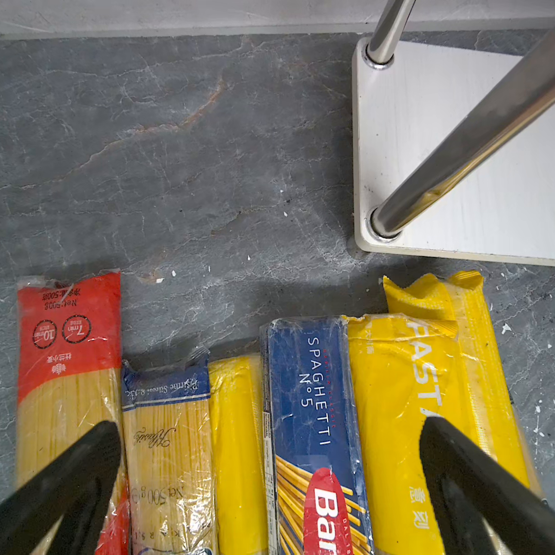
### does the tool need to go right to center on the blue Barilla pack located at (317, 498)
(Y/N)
Y.

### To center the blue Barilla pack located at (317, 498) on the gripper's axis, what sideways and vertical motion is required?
Right by 0.031m / down by 0.132m.

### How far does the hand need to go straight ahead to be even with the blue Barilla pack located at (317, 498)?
0.056m.

